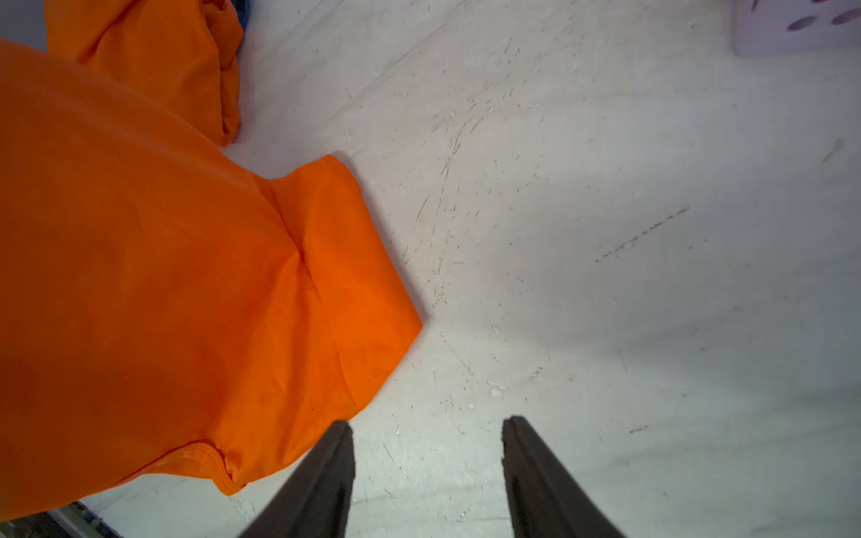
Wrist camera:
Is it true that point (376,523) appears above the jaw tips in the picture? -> No
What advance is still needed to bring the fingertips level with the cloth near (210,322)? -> About 9.0 centimetres
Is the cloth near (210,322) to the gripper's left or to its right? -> Left
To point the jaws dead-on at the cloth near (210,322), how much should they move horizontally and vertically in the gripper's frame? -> 13.6 centimetres left / 2.8 centimetres down
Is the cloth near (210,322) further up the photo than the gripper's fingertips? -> Yes
